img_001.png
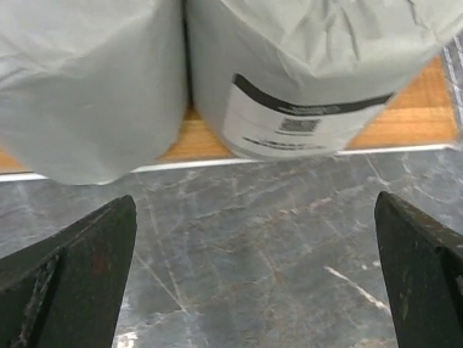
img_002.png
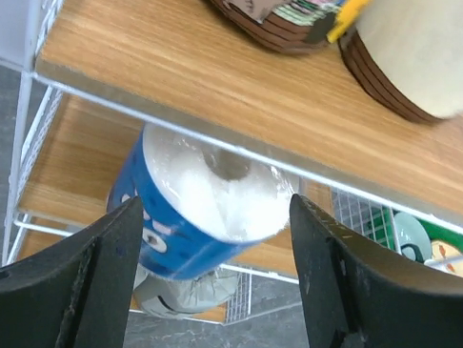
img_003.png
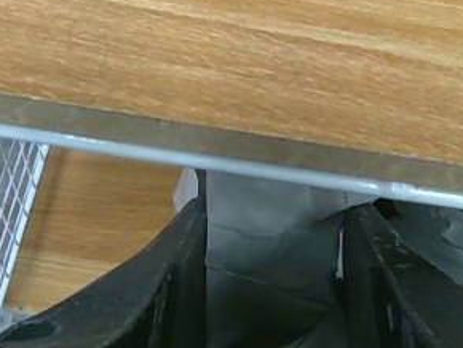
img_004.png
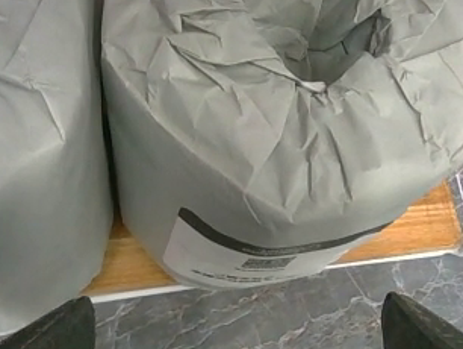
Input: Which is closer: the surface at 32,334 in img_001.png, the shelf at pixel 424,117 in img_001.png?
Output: the surface at 32,334 in img_001.png
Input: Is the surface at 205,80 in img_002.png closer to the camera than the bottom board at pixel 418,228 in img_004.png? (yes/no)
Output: yes
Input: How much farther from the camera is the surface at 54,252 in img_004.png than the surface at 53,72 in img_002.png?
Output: 3.7 centimetres
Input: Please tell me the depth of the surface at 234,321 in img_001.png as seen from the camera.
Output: around 23.9 centimetres
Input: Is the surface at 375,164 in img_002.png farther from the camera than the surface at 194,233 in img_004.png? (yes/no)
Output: yes
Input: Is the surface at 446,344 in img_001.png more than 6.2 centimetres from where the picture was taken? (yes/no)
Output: yes
